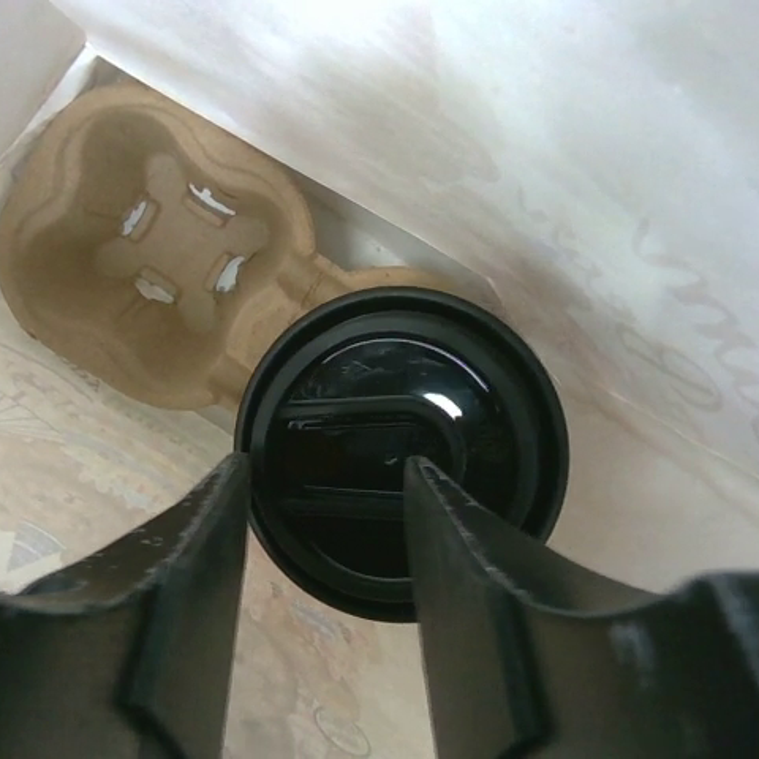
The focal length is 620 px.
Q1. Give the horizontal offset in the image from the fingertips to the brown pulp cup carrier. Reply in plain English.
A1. Measured sideways from the fingers, the position of the brown pulp cup carrier is 0.070 m left.

